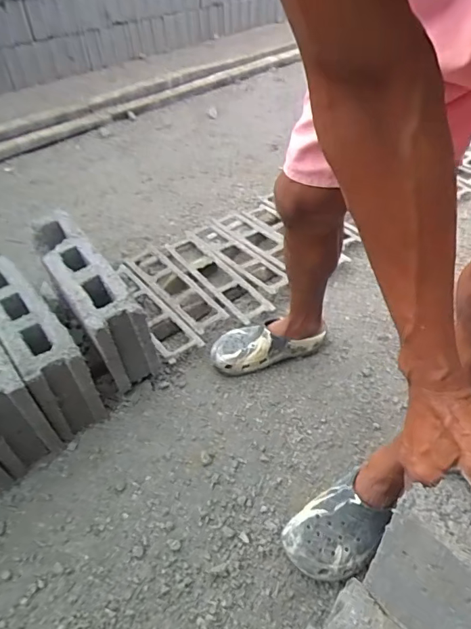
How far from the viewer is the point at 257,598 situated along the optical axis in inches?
26.24

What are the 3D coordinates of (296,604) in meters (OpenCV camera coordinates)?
(0.091, 0.435, 0.660)

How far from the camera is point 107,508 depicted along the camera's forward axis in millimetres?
759

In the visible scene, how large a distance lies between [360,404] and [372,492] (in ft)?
0.78

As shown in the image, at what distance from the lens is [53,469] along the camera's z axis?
819 millimetres

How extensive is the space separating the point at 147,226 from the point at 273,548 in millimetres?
1040

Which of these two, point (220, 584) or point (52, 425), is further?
point (52, 425)

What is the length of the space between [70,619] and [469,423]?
0.64 meters

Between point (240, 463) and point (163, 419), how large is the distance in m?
0.18

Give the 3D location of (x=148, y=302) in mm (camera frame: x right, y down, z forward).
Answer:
(-214, -29, 1081)

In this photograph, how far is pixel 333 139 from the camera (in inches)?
11.49

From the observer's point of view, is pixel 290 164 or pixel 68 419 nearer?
pixel 290 164

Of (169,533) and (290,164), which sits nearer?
(290,164)

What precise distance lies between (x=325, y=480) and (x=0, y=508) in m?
0.57

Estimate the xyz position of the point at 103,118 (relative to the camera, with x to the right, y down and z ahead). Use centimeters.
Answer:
(-66.1, -98.4, 220.3)

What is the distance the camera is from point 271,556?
2.314 feet

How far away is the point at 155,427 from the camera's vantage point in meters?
0.88

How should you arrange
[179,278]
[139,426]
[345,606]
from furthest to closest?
1. [179,278]
2. [139,426]
3. [345,606]

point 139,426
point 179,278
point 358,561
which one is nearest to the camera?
point 358,561

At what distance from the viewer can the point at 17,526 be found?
0.75 m

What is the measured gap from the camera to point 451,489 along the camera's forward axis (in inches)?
14.11

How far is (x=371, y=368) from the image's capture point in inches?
37.92

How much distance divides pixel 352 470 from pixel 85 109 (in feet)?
7.36
